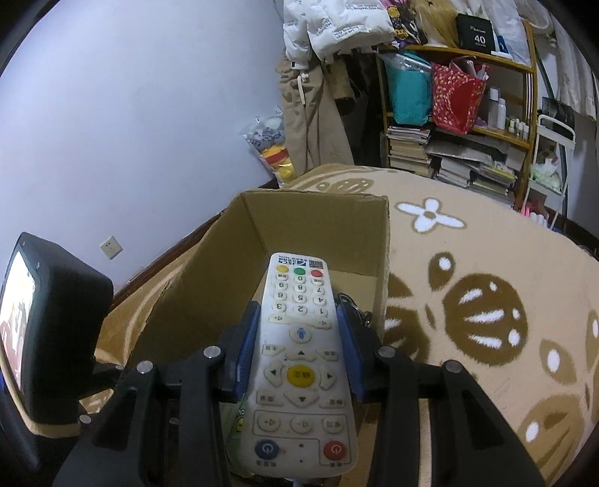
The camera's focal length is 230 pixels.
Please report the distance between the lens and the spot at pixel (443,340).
179 mm
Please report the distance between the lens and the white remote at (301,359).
93 mm
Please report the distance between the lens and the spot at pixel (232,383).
65 mm
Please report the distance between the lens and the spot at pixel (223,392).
62 mm
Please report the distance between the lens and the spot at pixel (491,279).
202 mm
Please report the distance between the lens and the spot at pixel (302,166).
1070 mm
